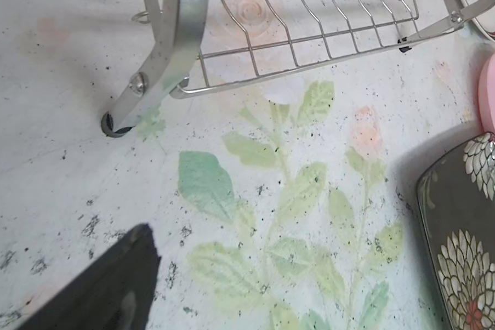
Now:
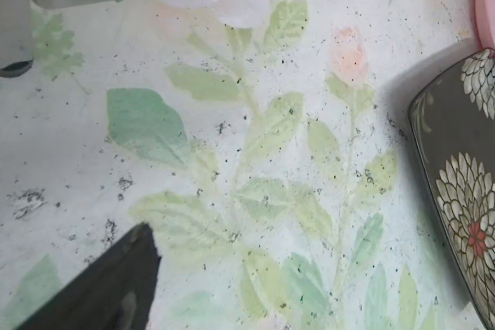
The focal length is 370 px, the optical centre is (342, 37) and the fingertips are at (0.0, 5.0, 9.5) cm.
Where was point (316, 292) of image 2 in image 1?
out of view
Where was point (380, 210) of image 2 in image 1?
[386, 279]
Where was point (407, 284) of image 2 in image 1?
out of view
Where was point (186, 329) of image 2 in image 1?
out of view
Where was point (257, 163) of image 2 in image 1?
[286, 223]
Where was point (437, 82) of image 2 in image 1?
[442, 161]
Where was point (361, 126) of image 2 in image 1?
[373, 198]
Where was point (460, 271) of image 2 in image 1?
out of view
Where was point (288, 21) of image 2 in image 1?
[318, 99]
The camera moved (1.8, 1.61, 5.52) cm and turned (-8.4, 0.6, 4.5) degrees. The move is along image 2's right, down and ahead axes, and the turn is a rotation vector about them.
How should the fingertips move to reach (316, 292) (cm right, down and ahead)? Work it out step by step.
In image 1: out of view, so can't triangulate
Estimated depth ≈ 23.6 cm
Right of the camera ≈ -1.6 cm
Down from the camera ≈ 15.3 cm
From the fingertips = (right, down, depth) − fingertips = (-1.6, 15.3, 23.6) − (0.0, 5.0, 9.5) = (-1.6, 10.3, 14.1) cm
Between the fingers? no
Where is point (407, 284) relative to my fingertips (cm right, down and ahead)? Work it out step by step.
In image 1: out of view, so can't triangulate
Estimated depth ≈ 28.7 cm
Right of the camera ≈ 5.1 cm
Down from the camera ≈ 18.0 cm
From the fingertips = (right, down, depth) − fingertips = (5.1, 18.0, 28.7) − (0.0, 5.0, 9.5) = (5.1, 13.0, 19.2) cm
Between the fingers? no
